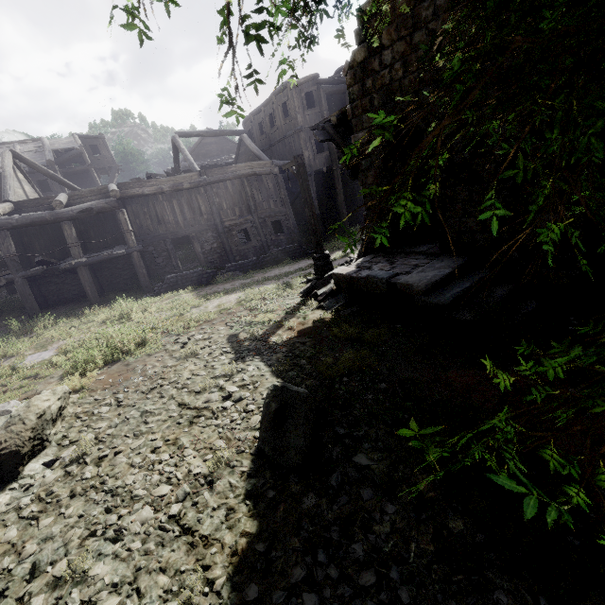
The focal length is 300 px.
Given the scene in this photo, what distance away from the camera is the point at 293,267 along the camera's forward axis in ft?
50.7

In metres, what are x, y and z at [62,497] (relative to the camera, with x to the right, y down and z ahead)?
(-3.34, 2.72, 4.21)

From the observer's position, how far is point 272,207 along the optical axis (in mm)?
20078

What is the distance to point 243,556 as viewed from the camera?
3.24 m

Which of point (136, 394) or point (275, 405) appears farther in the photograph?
point (136, 394)

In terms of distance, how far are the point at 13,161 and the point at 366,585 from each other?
25293mm

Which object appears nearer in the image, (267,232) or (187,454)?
(187,454)

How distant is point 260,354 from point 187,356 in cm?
197

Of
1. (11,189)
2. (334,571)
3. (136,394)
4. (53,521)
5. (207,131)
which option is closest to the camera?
(334,571)

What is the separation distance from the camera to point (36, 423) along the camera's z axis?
15.7 ft

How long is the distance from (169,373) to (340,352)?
4.00 metres

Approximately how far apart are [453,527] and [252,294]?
378 inches

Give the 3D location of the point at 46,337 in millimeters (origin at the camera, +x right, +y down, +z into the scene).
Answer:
(-8942, 1207, 10578)

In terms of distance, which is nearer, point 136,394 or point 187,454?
point 187,454

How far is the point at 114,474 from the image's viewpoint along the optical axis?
4.49m

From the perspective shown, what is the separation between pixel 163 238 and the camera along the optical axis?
17344 millimetres

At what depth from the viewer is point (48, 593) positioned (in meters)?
3.17

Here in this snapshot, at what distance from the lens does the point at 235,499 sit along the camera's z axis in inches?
152

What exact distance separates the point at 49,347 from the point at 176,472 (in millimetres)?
8030

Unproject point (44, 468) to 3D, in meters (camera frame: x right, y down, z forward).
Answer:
(-4.01, 2.58, 4.71)

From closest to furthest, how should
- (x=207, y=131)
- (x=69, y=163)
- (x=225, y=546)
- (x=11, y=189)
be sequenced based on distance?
1. (x=225, y=546)
2. (x=11, y=189)
3. (x=207, y=131)
4. (x=69, y=163)

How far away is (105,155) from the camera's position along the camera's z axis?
30.1 meters

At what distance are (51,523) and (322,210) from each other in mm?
23982
